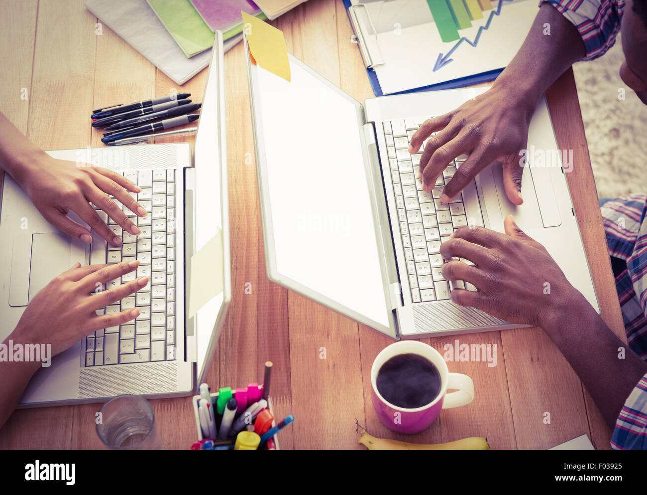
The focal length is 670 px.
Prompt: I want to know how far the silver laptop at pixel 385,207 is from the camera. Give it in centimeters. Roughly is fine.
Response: The depth is 91 cm.

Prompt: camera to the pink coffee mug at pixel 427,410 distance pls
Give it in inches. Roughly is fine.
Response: Maybe 29 in.

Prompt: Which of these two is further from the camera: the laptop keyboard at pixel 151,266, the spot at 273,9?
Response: The spot at 273,9 is further.

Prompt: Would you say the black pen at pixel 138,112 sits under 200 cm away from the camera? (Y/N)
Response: Y

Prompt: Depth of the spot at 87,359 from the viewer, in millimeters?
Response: Its depth is about 827 mm.

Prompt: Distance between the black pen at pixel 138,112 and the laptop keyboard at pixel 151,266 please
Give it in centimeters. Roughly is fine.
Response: About 25 cm, straight-line.

